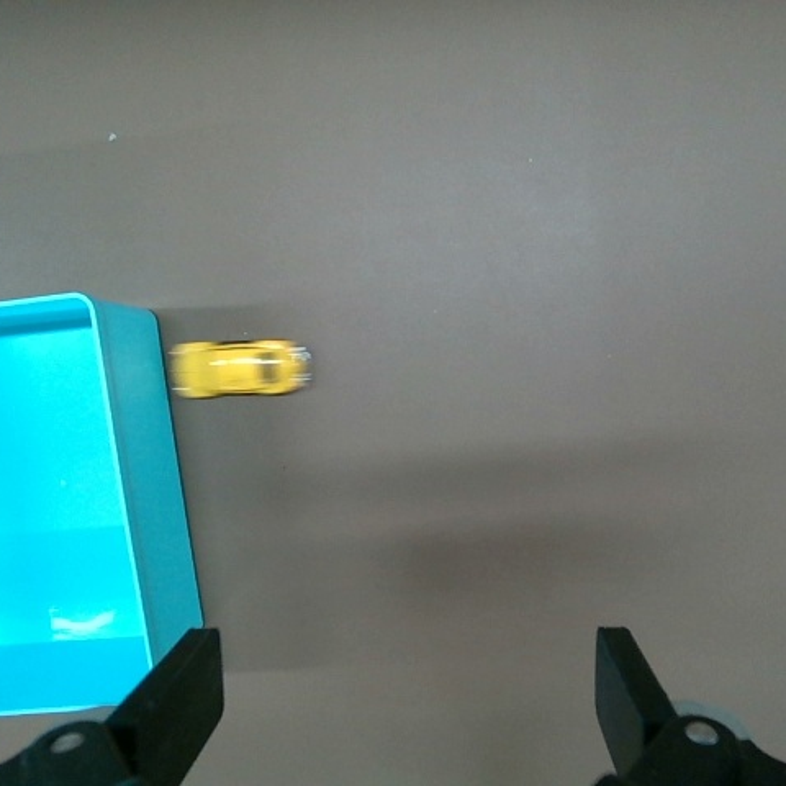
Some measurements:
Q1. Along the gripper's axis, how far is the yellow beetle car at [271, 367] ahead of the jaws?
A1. The yellow beetle car at [271, 367] is 38.6 centimeters ahead.

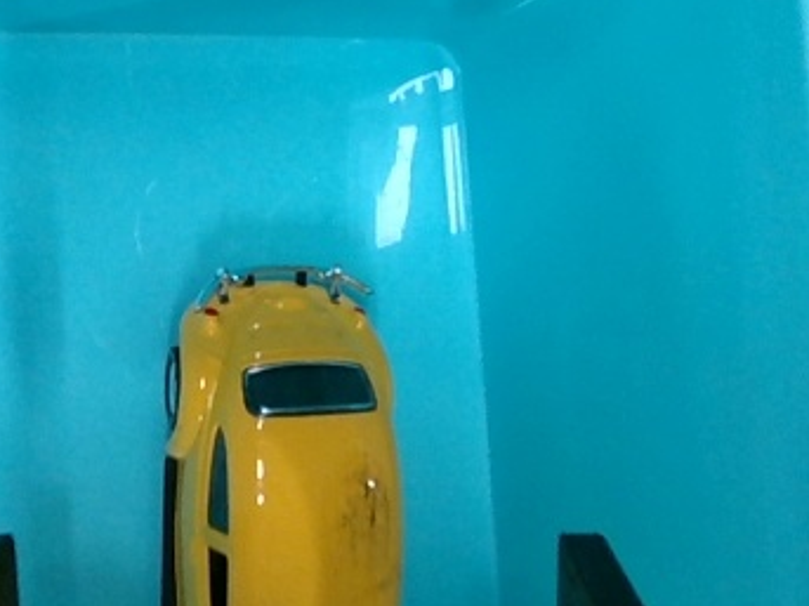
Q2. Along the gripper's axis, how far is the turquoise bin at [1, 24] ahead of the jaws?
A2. The turquoise bin at [1, 24] is 2.5 centimeters ahead.

